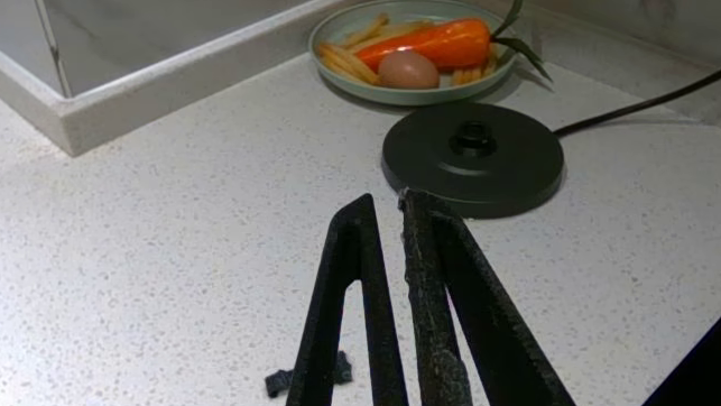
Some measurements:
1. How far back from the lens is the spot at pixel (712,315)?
44.4 centimeters.
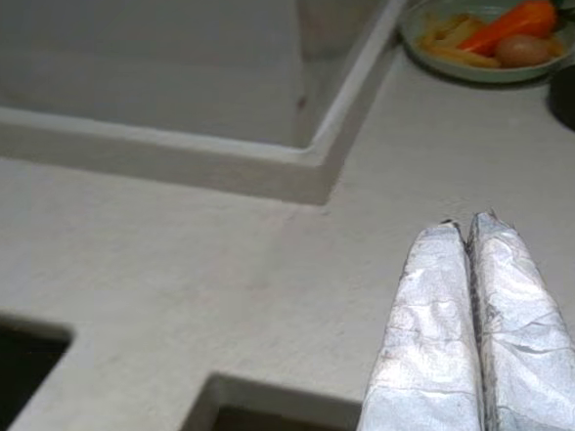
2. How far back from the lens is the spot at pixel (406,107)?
63.2 centimeters.
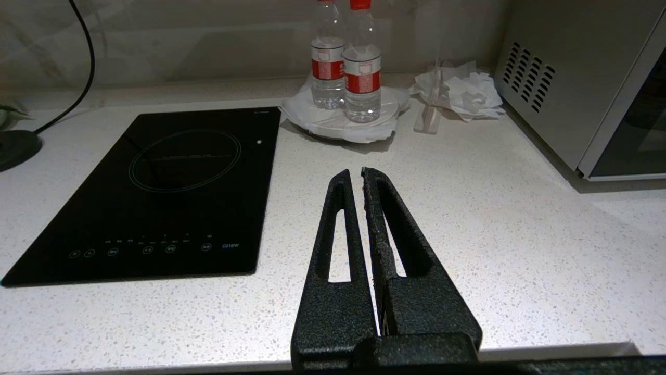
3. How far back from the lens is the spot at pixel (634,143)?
44.2 centimeters.
